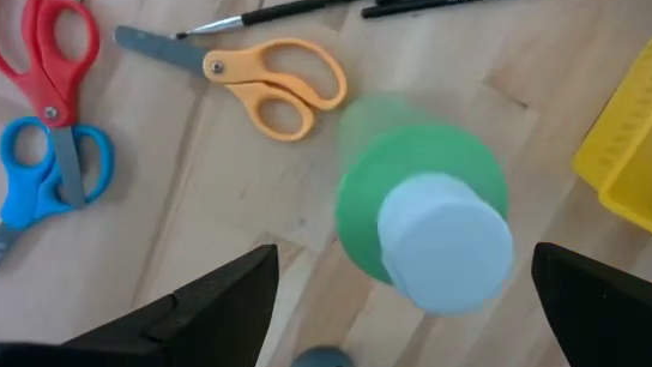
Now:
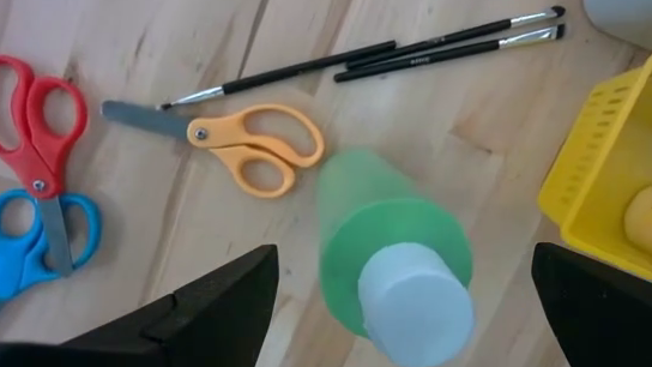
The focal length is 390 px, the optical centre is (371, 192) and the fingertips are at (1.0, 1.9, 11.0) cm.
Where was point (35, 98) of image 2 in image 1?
[45, 19]
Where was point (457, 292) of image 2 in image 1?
[495, 225]
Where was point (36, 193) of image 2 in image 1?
[48, 121]
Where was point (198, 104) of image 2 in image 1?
[214, 35]
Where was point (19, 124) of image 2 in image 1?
[30, 46]
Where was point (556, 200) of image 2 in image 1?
[595, 162]
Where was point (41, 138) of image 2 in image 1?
[52, 63]
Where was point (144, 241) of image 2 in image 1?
[157, 178]
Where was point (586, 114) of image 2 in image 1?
[640, 67]
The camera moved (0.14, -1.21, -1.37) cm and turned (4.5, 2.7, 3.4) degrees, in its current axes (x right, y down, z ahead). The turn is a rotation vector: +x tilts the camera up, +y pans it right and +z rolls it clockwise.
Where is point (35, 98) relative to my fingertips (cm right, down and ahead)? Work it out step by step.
Same point in image 1: (45, 19)
Lens distortion: small
Without the rotation = (45, 19) rotated by (-4.5, -2.7, -3.4) degrees = (14, 68)
Parallax in y = 68 − 98 = -30 px
Pixels from centre = 68 − 192 = -124 px
Depth = (focal length × move down − pixels from centre × move ahead) / parallax = (390 × (-1.21) − (-124) × (-1.37)) / (-30) = (-471.9 − 169.88) / (-30) = -641.78 / (-30) = 21.4 cm
Right of the camera ≈ -18.7 cm
Down from the camera ≈ -5.2 cm
From the fingertips = (right, down, depth) − fingertips = (-18.7, -5.2, 21.4) − (1.0, 1.9, 11.0) = (-19.7, -7.1, 10.4) cm
Between the fingers? no
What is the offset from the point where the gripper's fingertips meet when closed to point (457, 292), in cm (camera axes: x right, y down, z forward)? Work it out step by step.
Same point in image 1: (495, 225)
Lens distortion: small
Without the rotation = (495, 225) rotated by (-4.5, -2.7, -3.4) degrees = (479, 249)
Parallax in y = 249 − 292 = -43 px
Pixels from centre = 249 − 192 = 57 px
Depth = (focal length × move down − pixels from centre × move ahead) / parallax = (390 × (-1.21) − 57 × (-1.37)) / (-43) = (-471.9 − (-78.09)) / (-43) = -393.81 / (-43) = 9.2 cm
Right of the camera = (x − centre x) × depth / focal length = (457 − 371) × 9.2 / 390 = 2.0 cm
Down from the camera = (y − centre y) × depth / focal length = (292 − 192) × 9.2 / 390 = 2.4 cm
From the fingertips = (right, down, depth) − fingertips = (2.0, 2.4, 9.2) − (1.0, 1.9, 11.0) = (1.0, 0.5, -1.8) cm
Between the fingers? yes
